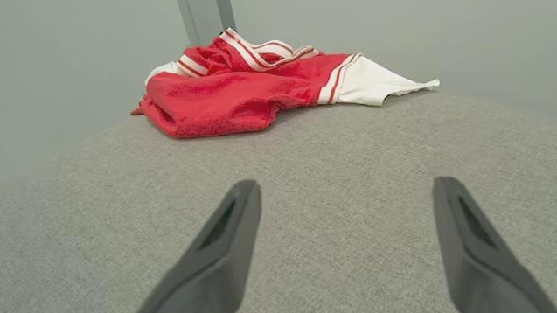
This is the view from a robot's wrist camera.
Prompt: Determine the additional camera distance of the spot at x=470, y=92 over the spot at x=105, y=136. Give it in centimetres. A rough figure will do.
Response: 23 cm behind.

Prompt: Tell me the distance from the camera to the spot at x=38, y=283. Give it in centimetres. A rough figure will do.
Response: Estimated at 31 cm.

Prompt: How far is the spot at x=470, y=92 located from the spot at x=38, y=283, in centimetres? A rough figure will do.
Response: About 68 cm apart.

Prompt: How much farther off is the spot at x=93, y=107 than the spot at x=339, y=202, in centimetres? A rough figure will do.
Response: 73 cm, approximately.

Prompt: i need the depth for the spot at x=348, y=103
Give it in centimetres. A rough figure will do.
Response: Its depth is about 44 cm.

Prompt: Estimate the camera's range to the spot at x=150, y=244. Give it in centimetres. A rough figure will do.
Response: Close to 31 cm.

